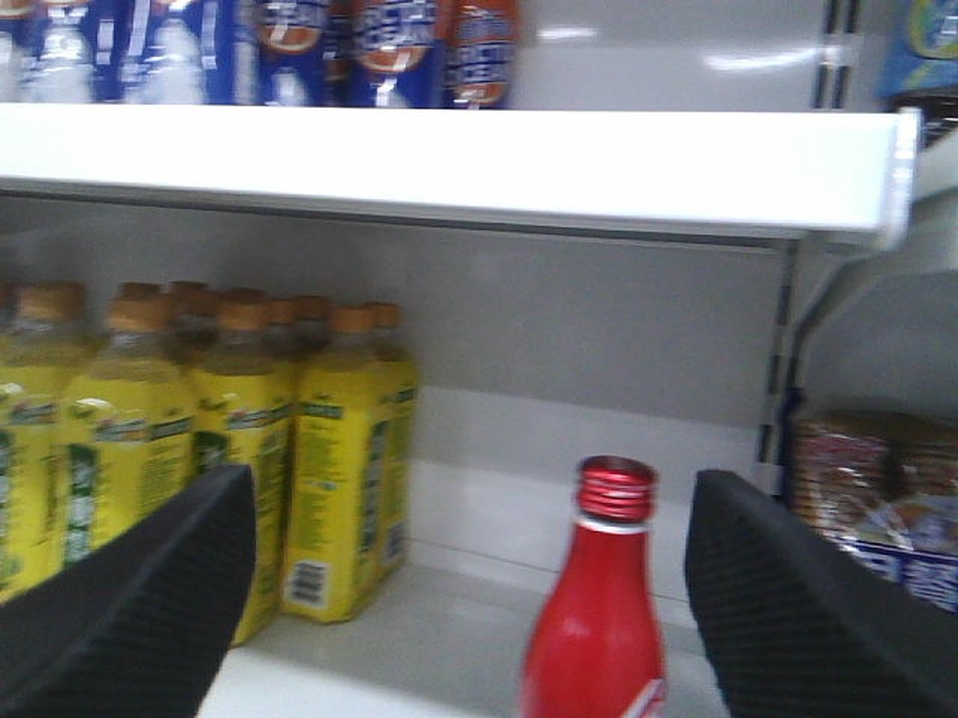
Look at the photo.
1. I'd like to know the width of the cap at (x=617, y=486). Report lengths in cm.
2.7
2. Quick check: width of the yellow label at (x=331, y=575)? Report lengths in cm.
5.9
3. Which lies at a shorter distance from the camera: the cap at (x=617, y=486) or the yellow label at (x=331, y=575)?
cap
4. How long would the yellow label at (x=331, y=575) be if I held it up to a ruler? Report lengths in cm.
17.0
